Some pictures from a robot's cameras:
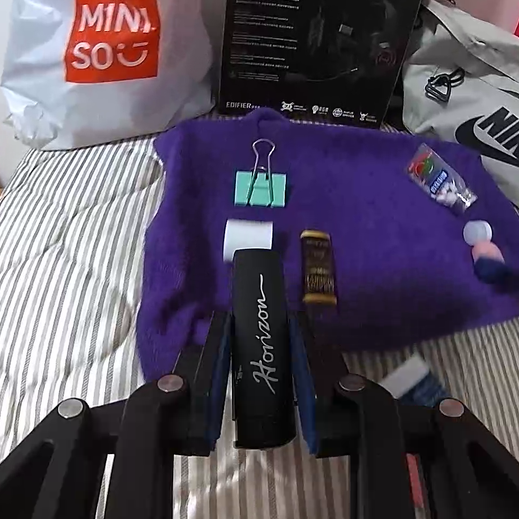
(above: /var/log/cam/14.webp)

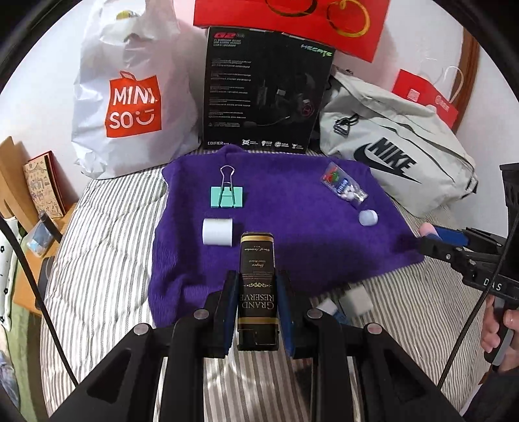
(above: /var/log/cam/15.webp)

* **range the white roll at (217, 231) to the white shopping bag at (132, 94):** 20.6 cm
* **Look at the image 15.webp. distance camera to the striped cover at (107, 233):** 21.2 cm
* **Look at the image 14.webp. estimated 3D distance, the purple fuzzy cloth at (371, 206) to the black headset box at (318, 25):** 19.7 cm
